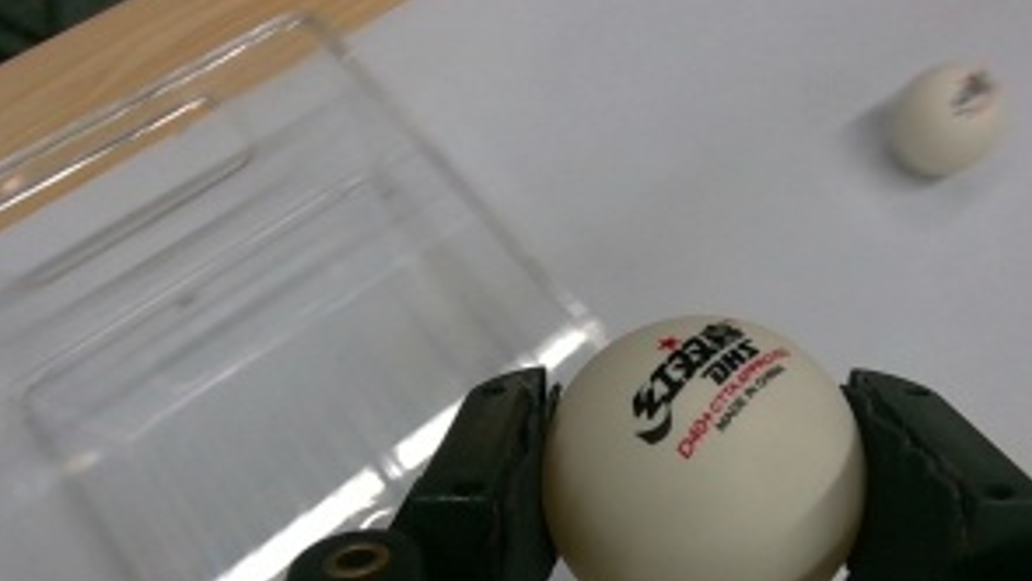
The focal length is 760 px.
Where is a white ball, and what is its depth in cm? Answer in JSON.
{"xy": [949, 117], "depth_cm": 27.0}
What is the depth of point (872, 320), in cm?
28.2
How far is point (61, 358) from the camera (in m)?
0.27
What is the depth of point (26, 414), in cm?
25.9
